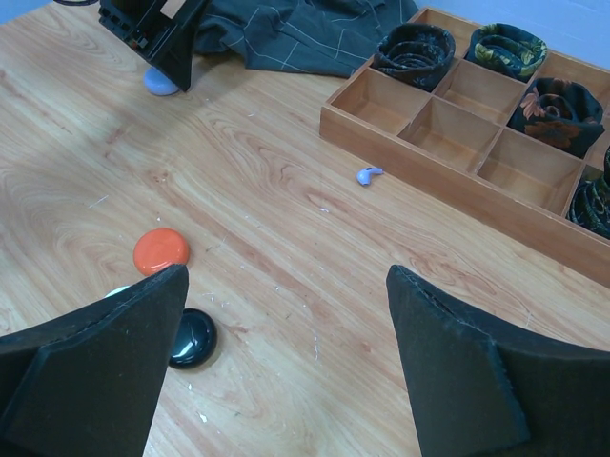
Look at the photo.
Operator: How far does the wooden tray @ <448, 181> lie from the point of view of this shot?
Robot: 36.9 centimetres.
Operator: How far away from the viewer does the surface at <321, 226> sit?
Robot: 37.6 centimetres.
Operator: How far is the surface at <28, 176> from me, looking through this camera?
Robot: 40.2 centimetres.
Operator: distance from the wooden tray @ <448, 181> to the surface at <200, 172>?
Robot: 26.2 centimetres.
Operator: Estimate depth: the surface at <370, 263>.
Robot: 35.5 centimetres.
